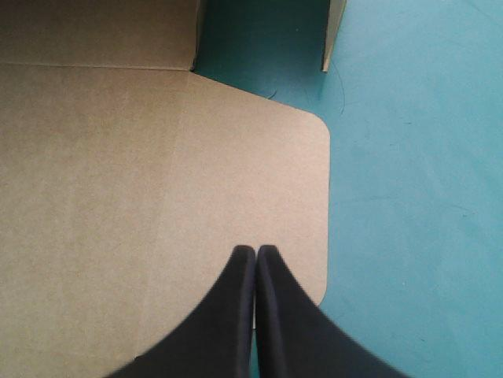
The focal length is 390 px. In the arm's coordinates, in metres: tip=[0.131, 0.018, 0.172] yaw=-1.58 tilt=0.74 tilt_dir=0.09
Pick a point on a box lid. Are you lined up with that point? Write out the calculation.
Box lid: at (117, 173)
Going straight down, the gripper lands at: (266, 294)
Gap right in the image ~ -0.094 m
Gap up in the image ~ 0.071 m
Image right, in the arm's axes = (cos(yaw), sin(yaw)) = (cos(-1.58), sin(-1.58)) = (-0.009, -1.000)
Image up, in the arm's axes = (-sin(yaw), cos(yaw)) = (1.000, -0.009)
Move = gap right * image right + gap up * image up = -0.094 * (-0.009, -1.000) + 0.071 * (1.000, -0.009) = (0.072, 0.093) m
New position = tip + move = (0.131, 0.018) + (0.072, 0.093) = (0.203, 0.111) m
Distance to move = sqrt(0.072**2 + 0.093**2) = 0.118 m
Lined up (within 0.02 m)? 0.118 >= 0.02, so no
